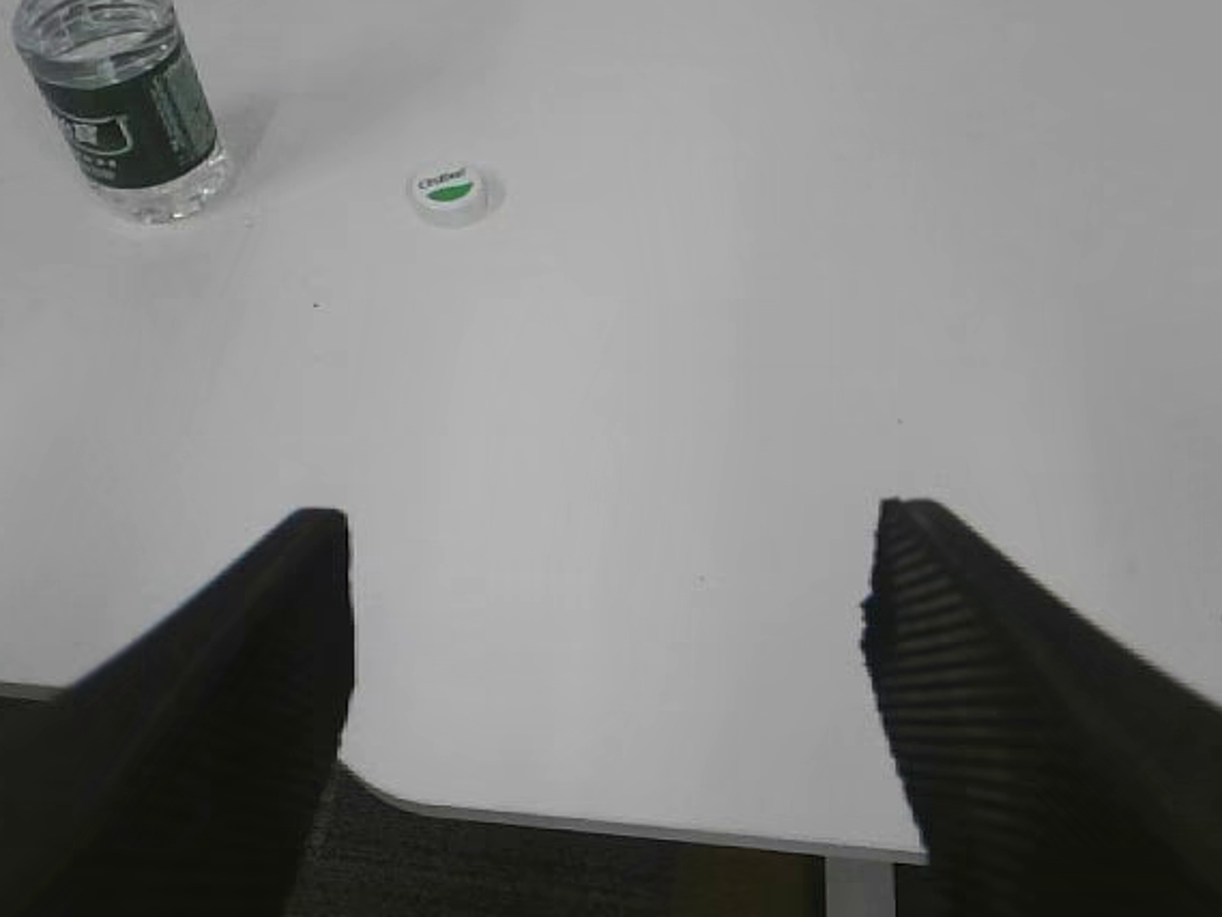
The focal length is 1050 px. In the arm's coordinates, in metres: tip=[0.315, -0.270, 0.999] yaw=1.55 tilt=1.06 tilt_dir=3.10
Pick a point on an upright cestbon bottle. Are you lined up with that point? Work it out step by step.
Upright cestbon bottle: at (127, 82)
Going straight down, the gripper lands: below the image
Gap right in the image ≈ -0.172 m
Gap up in the image ≈ 0.275 m
Image right, in the arm's axes = (cos(yaw), sin(yaw)) = (cos(1.55), sin(1.55)) = (0.021, 1.000)
Image up, in the arm's axes = (-sin(yaw), cos(yaw)) = (-1.000, 0.021)
Move = gap right · image right + gap up · image up = -0.172 · (0.021, 1.000) + 0.275 · (-1.000, 0.021) = (-0.279, -0.166) m
New position = tip + move = (0.315, -0.270) + (-0.279, -0.166) = (0.036, -0.436) m
Length of the move = √((-0.279)² + (-0.166)²) = 0.325 m
Lined up (within 0.02 m)? 0.325 ≥ 0.02, so no
